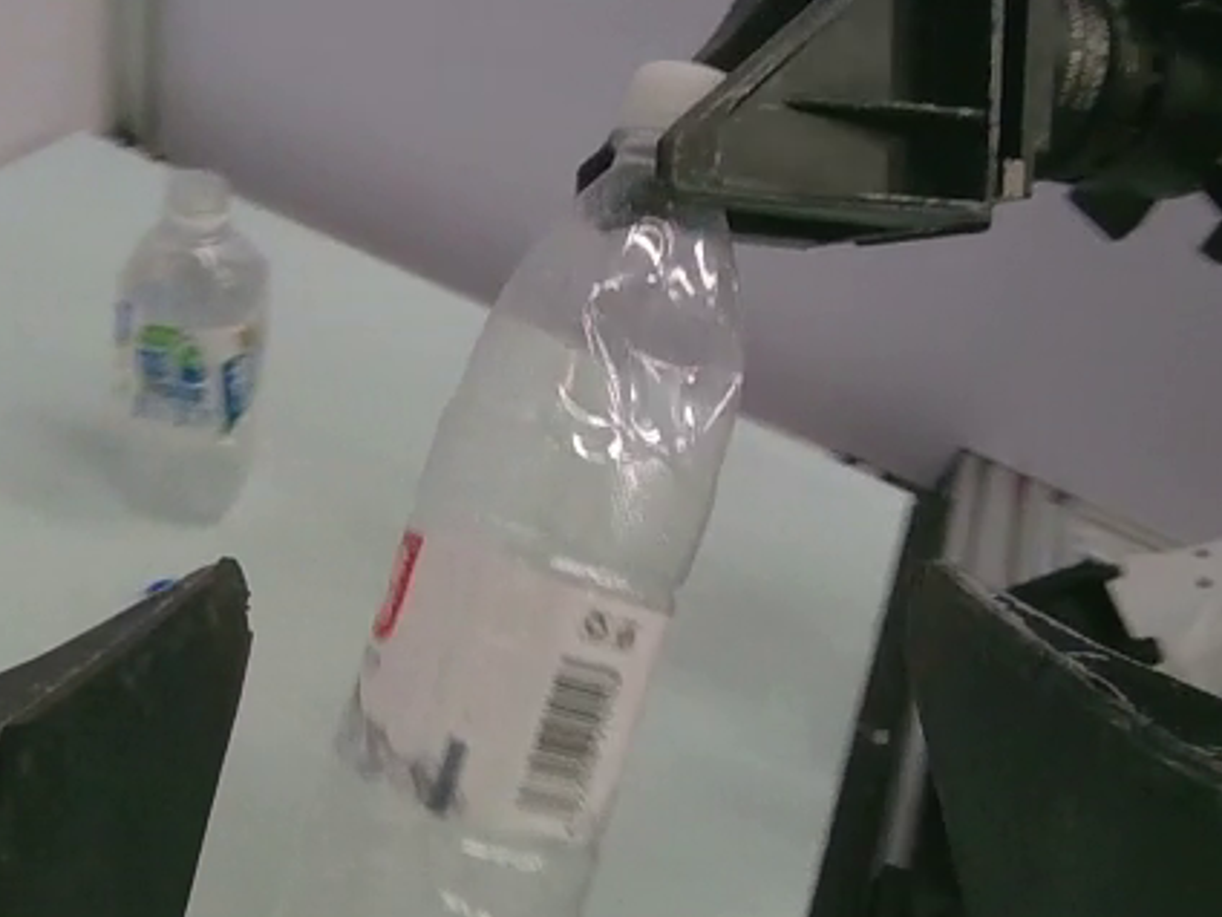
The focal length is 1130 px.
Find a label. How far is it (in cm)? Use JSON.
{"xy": [502, 676], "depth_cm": 23.1}
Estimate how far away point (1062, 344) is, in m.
0.79
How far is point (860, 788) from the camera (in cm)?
60.5
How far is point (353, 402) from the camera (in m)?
0.74
